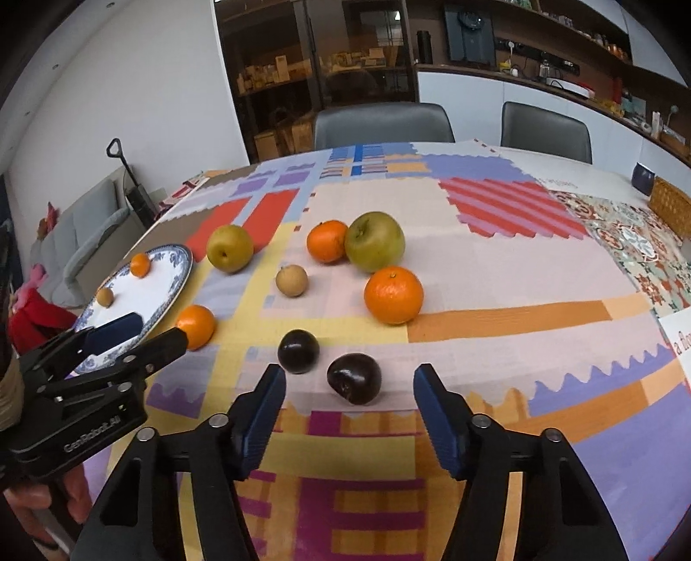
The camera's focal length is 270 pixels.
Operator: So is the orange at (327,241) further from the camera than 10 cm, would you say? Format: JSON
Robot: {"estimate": true}
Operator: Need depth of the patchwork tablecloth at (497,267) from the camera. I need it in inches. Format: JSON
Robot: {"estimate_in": 8.4}
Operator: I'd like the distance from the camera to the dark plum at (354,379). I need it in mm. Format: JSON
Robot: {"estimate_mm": 135}
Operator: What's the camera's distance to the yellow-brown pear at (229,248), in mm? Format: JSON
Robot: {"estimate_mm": 231}
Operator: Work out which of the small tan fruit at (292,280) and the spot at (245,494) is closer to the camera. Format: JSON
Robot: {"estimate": "spot at (245,494)"}
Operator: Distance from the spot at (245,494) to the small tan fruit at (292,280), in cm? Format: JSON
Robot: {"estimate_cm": 15.6}
